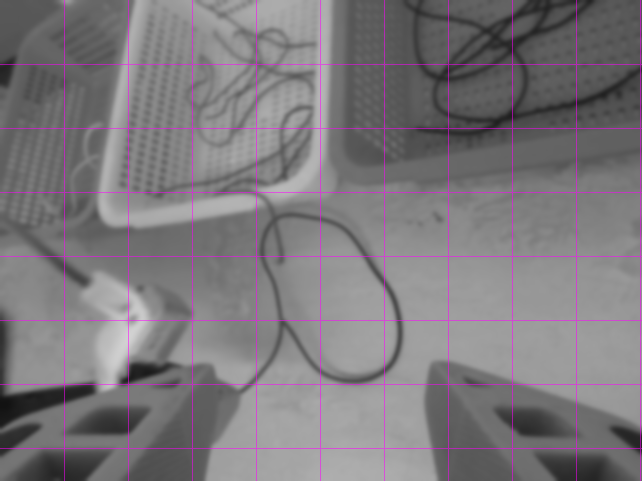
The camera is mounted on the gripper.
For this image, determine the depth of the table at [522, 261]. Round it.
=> 31 centimeters
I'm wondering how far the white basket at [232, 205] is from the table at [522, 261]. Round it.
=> 23 centimeters
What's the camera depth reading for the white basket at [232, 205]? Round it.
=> 32 centimeters
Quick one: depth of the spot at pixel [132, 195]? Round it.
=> 42 centimeters
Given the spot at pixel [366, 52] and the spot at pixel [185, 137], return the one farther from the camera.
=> the spot at pixel [185, 137]
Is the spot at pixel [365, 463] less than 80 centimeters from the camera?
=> yes
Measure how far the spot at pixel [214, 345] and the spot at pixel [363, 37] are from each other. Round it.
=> 33 centimeters
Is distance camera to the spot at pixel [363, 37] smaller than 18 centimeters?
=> no
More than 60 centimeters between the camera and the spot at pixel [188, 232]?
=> no
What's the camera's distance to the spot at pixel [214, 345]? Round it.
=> 42 centimeters
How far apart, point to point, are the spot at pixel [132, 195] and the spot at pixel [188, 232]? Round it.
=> 8 centimeters
